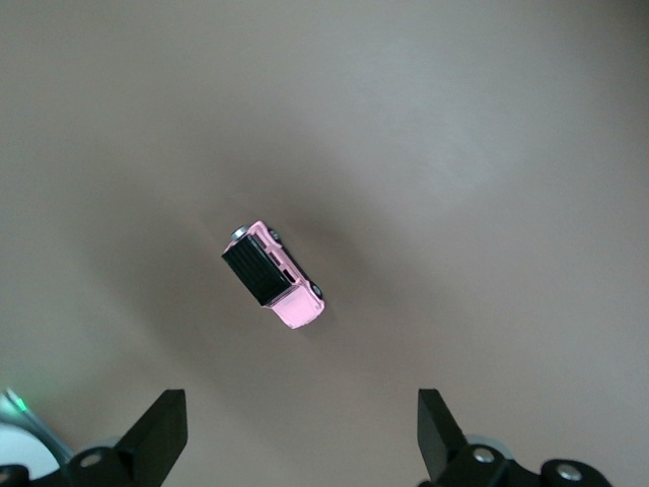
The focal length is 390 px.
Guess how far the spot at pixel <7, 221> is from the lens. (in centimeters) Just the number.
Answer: 49.9
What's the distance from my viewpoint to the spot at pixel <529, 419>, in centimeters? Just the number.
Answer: 47.1
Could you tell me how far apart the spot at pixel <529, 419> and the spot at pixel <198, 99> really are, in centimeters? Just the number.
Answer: 53.9
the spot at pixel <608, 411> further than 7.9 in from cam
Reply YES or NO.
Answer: YES.
